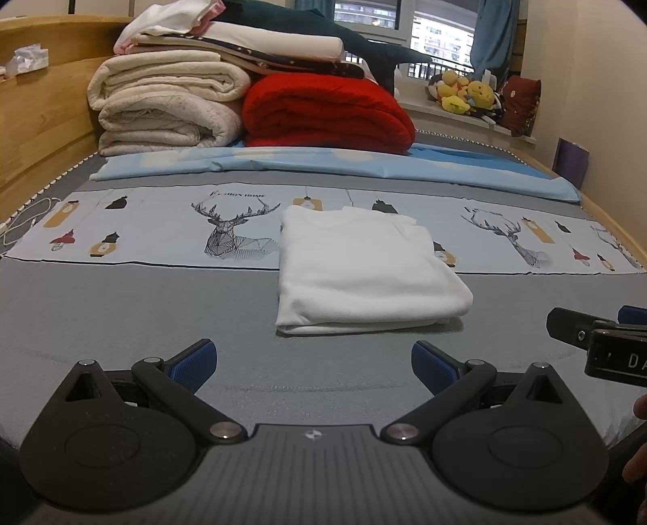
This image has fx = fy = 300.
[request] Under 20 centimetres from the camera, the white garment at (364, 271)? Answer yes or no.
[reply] no
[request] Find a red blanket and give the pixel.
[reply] (328, 113)
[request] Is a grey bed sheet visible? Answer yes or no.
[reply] yes
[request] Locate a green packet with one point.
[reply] I can't answer that: there isn't a green packet in the photo.
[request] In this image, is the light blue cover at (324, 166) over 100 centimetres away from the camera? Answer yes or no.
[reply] no
